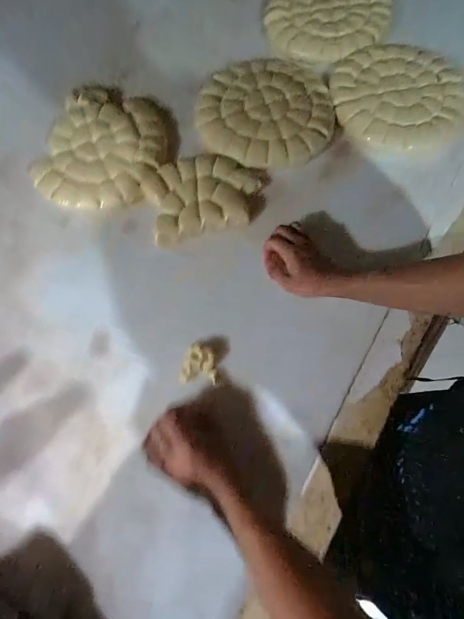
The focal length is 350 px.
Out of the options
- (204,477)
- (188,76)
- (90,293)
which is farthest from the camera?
(188,76)

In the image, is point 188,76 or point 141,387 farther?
point 188,76

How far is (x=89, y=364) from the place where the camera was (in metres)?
0.533

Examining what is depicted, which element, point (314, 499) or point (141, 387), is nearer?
point (314, 499)

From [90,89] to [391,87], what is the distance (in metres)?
0.587

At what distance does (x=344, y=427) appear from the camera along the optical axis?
510 mm

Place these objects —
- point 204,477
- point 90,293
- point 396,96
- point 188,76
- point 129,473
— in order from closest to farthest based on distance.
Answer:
1. point 204,477
2. point 129,473
3. point 90,293
4. point 396,96
5. point 188,76

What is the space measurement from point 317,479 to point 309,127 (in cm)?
59.3

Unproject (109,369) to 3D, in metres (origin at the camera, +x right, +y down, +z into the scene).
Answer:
(-0.186, 0.091, 0.535)

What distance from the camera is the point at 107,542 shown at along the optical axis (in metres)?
0.462

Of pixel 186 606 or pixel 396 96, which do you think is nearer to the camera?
pixel 186 606

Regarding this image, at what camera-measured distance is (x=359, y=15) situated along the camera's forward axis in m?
0.716

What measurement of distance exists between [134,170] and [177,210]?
0.390 feet

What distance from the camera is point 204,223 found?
0.598m

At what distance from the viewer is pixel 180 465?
45.1 centimetres

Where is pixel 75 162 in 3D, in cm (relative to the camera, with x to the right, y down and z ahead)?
(-28.7, -26.9, 64.6)

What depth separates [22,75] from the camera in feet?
2.366

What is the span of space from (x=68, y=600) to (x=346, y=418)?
438 millimetres

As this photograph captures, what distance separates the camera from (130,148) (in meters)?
0.642

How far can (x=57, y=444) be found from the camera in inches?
19.60

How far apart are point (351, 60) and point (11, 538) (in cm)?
99.9

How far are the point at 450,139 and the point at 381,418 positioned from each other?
54.8 cm

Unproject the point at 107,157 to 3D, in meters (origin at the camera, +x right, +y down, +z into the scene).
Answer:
(-0.223, -0.272, 0.629)
